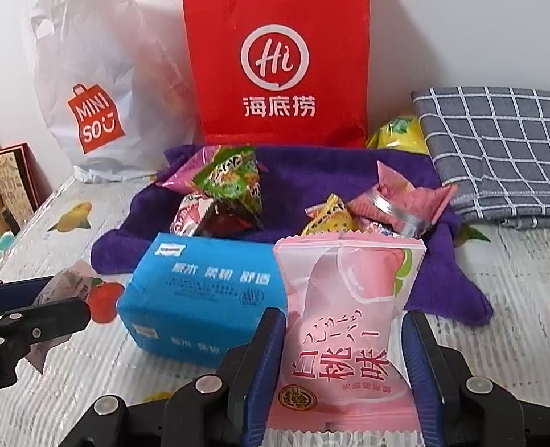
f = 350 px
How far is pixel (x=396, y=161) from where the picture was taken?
It's about 417 millimeters away.

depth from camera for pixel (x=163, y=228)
The camera is 398 millimeters from pixel (x=163, y=228).

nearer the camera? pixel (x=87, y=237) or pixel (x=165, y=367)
I'd say pixel (x=165, y=367).

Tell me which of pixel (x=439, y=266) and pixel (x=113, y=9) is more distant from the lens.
Farther: pixel (x=113, y=9)

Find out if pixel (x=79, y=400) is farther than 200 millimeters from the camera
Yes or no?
Yes.

